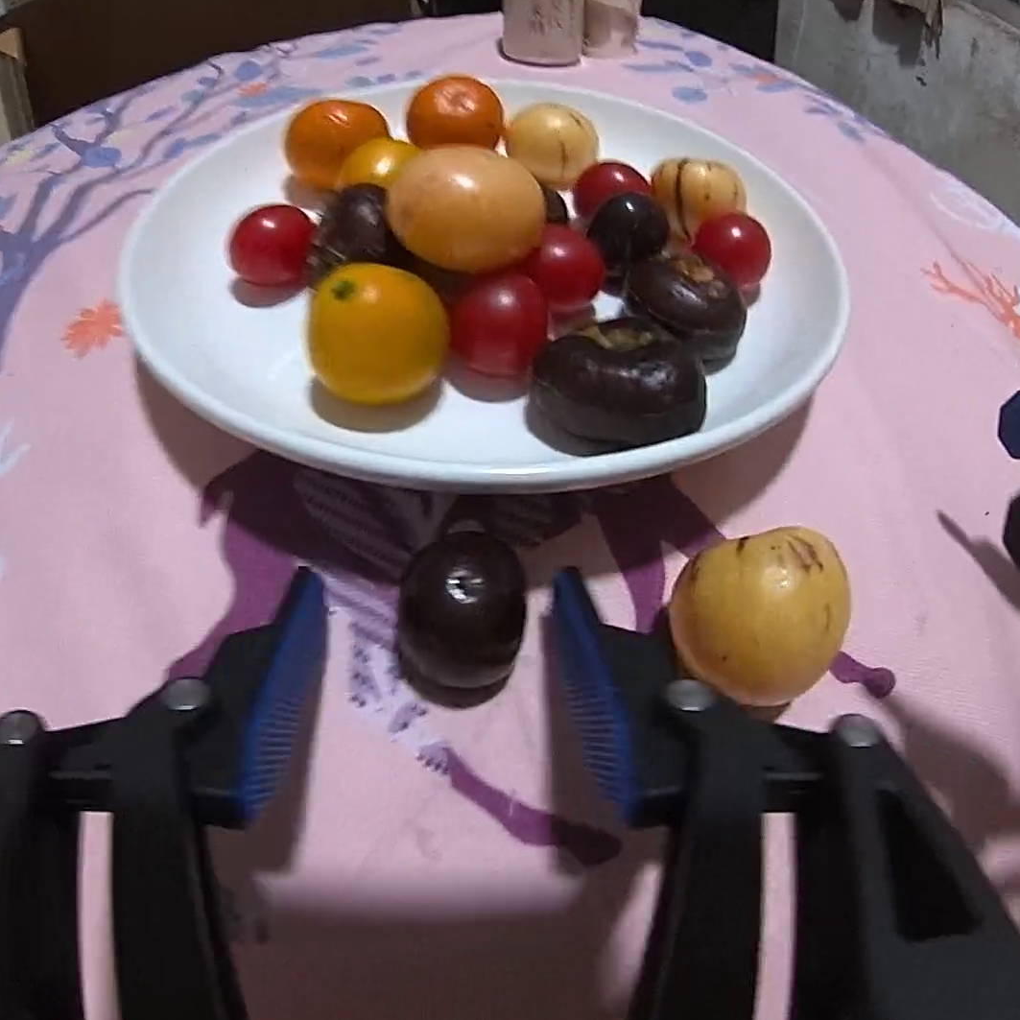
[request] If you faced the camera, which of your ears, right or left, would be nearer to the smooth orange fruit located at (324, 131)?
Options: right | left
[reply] right
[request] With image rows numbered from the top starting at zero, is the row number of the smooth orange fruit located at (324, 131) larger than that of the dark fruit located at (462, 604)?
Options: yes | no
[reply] no
